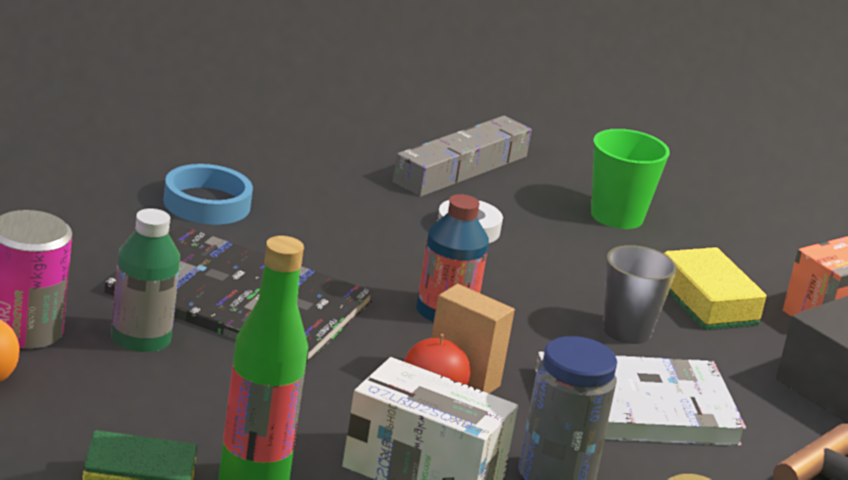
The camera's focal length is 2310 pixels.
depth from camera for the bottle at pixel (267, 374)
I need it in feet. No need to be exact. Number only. 6
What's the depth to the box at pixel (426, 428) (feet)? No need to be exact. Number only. 6
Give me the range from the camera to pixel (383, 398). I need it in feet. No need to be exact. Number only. 6
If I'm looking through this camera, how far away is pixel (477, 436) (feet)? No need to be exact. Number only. 6
